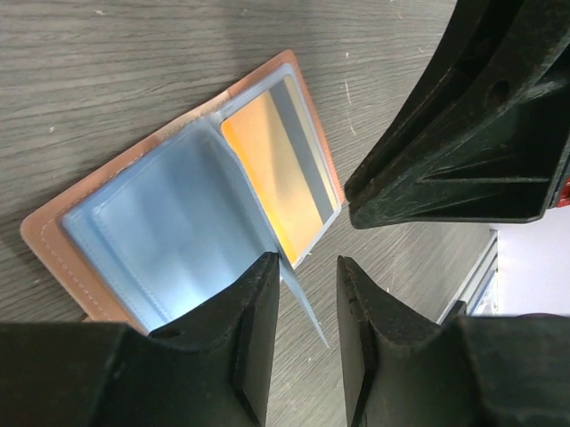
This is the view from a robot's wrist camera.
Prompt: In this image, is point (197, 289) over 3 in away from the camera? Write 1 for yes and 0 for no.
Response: 1

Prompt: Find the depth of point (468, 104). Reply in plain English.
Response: The distance between the lens and point (468, 104) is 5.1 in.

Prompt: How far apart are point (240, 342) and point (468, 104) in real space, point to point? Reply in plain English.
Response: Point (240, 342) and point (468, 104) sit about 4.3 in from each other.

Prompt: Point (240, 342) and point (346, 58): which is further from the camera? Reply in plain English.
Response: In terms of distance to the camera, between point (240, 342) and point (346, 58) the larger belongs to point (346, 58).

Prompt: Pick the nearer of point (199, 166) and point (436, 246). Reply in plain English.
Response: For point (199, 166) versus point (436, 246), closer to the camera is point (199, 166).

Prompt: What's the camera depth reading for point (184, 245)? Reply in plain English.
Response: The z-distance from the camera to point (184, 245) is 6.2 in.

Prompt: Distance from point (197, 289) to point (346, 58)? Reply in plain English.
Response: Between point (346, 58) and point (197, 289), the distance is 7.2 in.

